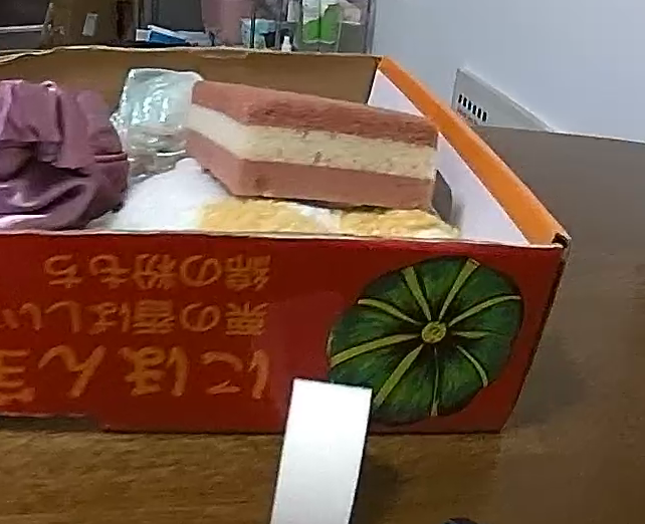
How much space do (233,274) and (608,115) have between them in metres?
0.96

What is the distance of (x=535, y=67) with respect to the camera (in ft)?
3.94

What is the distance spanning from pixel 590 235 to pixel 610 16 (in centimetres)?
73.1

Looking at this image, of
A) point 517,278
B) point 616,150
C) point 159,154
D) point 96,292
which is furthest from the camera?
point 616,150

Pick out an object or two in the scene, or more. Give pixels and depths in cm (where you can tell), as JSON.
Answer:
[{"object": "crinkled clear bag", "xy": [156, 121]}, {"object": "small white sponge", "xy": [321, 462], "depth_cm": 18.4}, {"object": "pink-and-cream layered sponge", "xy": [305, 152], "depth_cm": 23.8}, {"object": "bunched purple cloth", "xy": [28, 166], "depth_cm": 25.2}, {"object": "red cardboard box", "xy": [58, 323], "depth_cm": 19.3}]

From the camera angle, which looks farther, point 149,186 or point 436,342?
point 149,186

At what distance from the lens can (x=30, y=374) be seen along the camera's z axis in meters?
0.20

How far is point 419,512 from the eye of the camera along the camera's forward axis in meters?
0.21

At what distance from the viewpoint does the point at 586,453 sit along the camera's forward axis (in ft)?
0.79

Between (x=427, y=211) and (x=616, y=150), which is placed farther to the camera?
(x=616, y=150)

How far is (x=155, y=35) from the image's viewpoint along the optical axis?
8.859ft

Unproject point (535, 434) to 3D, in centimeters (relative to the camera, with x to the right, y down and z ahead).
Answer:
(7.4, 5.6, 24.5)

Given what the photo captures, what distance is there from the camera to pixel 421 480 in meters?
0.22

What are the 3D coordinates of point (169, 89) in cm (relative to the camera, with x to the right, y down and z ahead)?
(-7.1, -8.3, 34.8)

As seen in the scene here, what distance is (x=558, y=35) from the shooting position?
1130 millimetres

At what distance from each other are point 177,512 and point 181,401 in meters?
0.03

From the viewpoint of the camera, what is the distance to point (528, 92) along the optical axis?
48.30 inches

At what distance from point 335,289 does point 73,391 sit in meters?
0.08
